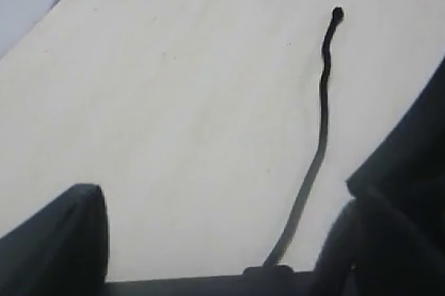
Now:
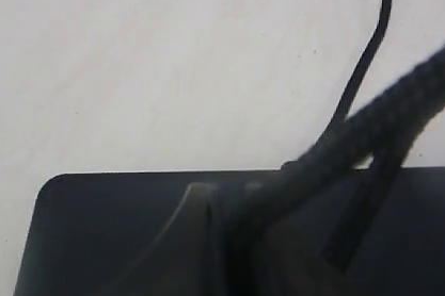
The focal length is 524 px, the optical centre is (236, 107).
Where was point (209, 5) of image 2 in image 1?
[176, 131]
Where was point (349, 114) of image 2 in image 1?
[297, 224]
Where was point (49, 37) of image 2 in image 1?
[33, 162]
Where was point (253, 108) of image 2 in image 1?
[216, 221]
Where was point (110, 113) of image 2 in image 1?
hidden
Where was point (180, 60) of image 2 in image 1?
[152, 180]
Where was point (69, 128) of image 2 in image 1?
hidden
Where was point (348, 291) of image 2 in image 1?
on the gripper
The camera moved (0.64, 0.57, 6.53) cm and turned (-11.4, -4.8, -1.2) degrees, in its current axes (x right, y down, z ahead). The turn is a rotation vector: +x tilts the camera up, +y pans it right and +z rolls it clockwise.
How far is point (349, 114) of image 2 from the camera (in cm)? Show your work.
In image 1: (297, 224)
Lens distortion: small
Without the rotation = (297, 224) rotated by (11.4, 4.8, 1.2) degrees = (339, 120)
Shift in x = 339 − 349 = -10 px
Pixels from centre = 339 − 236 = 103 px
Depth = (focal length × move right − pixels from centre × move ahead) ÷ shift = (524 × 0.64 − 103 × 6.53) ÷ (-10) = (335.36 − 672.59) ÷ (-10) = -337.23 ÷ (-10) = 33.7 cm
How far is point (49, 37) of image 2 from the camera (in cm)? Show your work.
In image 1: (33, 162)
Lens distortion: small
Without the rotation = (33, 162) rotated by (11.4, 4.8, 1.2) degrees = (82, 54)
Shift in x = 82 − 49 = 33 px
Pixels from centre = 82 − 236 = -154 px
Depth = (focal length × move right − pixels from centre × move ahead) ÷ shift = (524 × 0.64 − (-154) × 6.53) ÷ 33 = (335.36 − (-1005.62)) ÷ 33 = 1340.98 ÷ 33 = 40.6 cm
